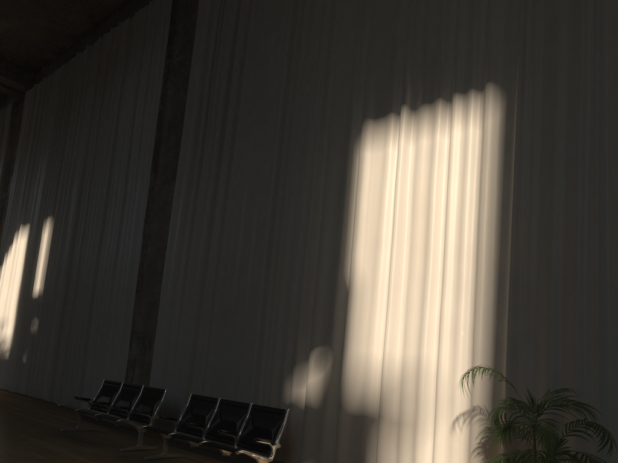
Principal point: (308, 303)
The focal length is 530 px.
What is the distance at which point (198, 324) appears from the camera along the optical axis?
8408mm

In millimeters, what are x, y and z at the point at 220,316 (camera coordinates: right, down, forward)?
(-1346, 199, 8074)

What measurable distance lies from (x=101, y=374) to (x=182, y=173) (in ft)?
13.6

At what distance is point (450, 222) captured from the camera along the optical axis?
5.65m

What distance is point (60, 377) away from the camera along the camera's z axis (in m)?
11.4

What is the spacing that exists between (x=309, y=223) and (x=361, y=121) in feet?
4.81

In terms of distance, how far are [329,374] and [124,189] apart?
21.8 ft

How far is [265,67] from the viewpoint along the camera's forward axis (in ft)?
26.9

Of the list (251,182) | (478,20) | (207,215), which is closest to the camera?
(478,20)

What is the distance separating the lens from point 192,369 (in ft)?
27.3

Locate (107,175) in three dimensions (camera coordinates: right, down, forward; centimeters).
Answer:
(-425, -269, 1119)

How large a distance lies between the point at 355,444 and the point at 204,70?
7075mm

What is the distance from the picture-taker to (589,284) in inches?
183

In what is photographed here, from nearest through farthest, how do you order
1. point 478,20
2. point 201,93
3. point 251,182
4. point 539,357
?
point 539,357 < point 478,20 < point 251,182 < point 201,93

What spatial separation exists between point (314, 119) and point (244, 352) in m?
3.42

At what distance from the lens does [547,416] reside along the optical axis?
4.72 metres

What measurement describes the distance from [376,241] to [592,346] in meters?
2.63

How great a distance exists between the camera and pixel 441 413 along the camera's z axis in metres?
5.38

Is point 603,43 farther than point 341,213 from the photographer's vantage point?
No

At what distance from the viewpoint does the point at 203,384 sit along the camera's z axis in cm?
804

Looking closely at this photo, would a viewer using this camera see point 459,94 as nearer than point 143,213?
Yes

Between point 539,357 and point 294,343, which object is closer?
point 539,357

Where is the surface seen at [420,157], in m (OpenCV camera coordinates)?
(1.28, -1.66, 6.04)
